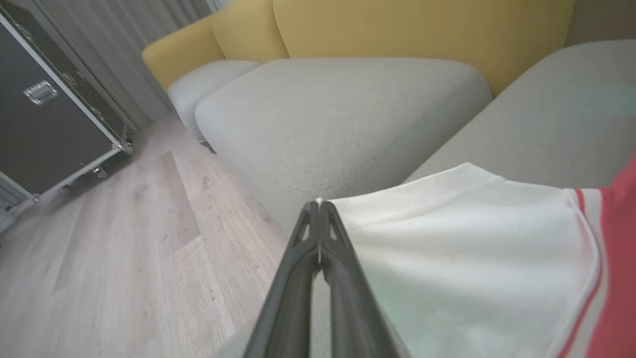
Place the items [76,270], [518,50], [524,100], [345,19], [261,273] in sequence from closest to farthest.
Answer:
[524,100], [518,50], [261,273], [345,19], [76,270]

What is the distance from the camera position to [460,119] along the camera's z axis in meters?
0.510

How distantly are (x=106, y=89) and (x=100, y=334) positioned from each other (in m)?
2.670

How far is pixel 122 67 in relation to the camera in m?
2.426

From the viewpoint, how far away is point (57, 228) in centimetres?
149.9

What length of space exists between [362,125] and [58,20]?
10.569 feet

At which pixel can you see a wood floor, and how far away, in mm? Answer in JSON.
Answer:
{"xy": [123, 248], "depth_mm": 1089}

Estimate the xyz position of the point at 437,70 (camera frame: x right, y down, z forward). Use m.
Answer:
(0.280, -0.279, 0.561)

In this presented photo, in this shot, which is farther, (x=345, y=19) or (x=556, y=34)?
(x=345, y=19)

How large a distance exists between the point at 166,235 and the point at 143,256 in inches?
4.61

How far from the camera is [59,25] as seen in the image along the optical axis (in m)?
2.041

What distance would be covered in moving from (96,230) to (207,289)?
1036 mm

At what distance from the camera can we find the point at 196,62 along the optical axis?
207.4 cm

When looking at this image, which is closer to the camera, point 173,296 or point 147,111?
point 173,296

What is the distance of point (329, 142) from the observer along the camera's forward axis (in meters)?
0.473

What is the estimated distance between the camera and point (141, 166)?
5.815ft

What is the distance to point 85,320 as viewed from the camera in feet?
2.766

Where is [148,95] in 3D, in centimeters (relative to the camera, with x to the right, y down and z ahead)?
(-187.8, -104.8, 263.6)
